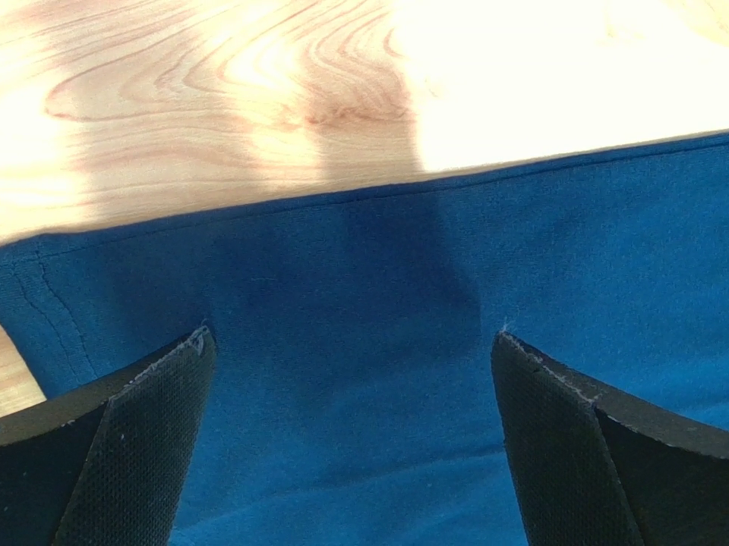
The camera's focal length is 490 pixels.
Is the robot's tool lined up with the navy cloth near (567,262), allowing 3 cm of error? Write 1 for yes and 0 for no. 0
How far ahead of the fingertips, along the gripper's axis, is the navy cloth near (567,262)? Roughly 2 cm
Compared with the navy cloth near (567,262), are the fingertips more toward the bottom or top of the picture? Bottom
